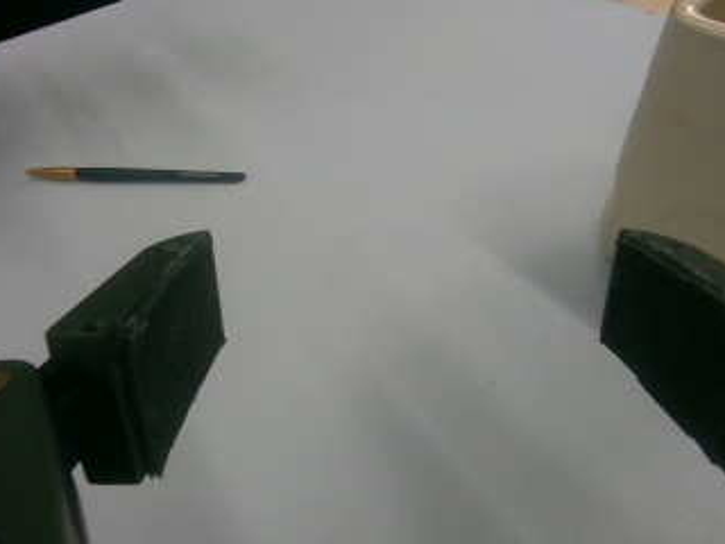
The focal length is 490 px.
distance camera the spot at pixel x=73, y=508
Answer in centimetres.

about 5.2 centimetres

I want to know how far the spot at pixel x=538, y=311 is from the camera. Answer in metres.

about 0.201 metres

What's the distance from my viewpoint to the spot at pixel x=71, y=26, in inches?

about 19.2 inches

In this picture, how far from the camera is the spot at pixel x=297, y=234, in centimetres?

about 25.2 centimetres

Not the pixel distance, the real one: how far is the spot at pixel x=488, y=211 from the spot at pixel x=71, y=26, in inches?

about 18.6 inches

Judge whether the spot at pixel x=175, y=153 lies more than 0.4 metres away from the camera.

no

